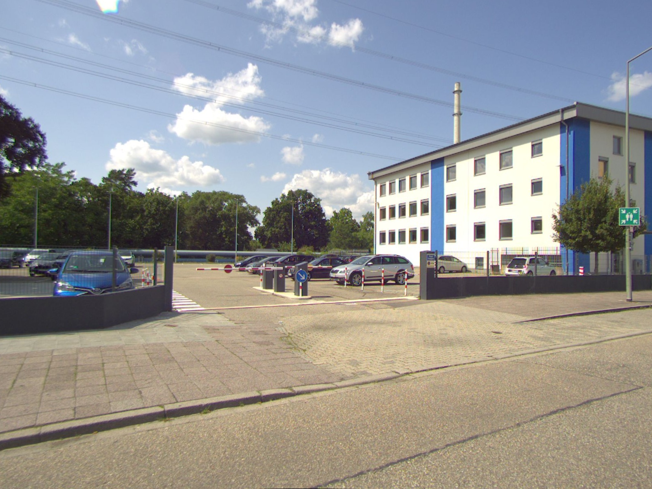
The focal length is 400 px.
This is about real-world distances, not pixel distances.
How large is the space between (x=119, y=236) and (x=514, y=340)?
7182cm

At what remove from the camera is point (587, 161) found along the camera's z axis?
3203 cm

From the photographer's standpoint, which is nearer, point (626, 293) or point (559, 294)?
point (559, 294)

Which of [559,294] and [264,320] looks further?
[559,294]

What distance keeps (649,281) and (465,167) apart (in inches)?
886

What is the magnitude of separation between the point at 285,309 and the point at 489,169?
32.1 metres

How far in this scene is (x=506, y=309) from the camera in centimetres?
1163

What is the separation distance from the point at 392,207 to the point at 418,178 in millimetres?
9325

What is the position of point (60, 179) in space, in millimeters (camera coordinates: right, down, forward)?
(-43051, -10198, 63155)

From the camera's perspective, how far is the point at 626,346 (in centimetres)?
749

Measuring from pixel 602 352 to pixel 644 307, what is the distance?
341 inches

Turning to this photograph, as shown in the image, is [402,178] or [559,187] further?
[402,178]

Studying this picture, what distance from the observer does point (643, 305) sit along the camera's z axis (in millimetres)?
13877

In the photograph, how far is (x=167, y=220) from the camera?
241 feet

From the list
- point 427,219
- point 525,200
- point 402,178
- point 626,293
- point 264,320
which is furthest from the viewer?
point 402,178

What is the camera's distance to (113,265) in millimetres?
7903

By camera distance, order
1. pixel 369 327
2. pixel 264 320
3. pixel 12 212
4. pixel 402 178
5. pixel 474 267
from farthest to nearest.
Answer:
pixel 12 212, pixel 402 178, pixel 474 267, pixel 264 320, pixel 369 327

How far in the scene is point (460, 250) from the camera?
4046cm

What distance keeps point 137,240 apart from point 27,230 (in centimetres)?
1655

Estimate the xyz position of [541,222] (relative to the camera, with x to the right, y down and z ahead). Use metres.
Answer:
(17.21, -1.68, 32.99)

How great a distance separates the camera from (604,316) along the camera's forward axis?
463 inches

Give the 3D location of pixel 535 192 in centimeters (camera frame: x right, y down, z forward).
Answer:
(1701, -401, 3350)

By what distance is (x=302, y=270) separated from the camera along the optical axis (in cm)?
1380
